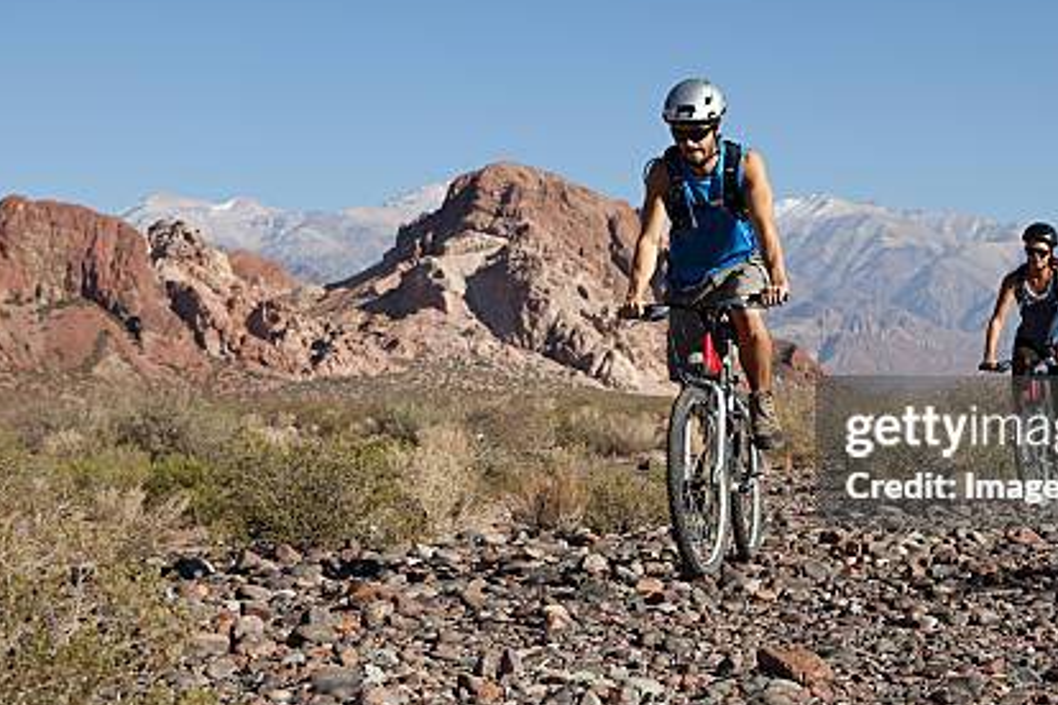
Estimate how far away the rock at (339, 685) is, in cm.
648.0
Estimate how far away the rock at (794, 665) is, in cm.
694.5
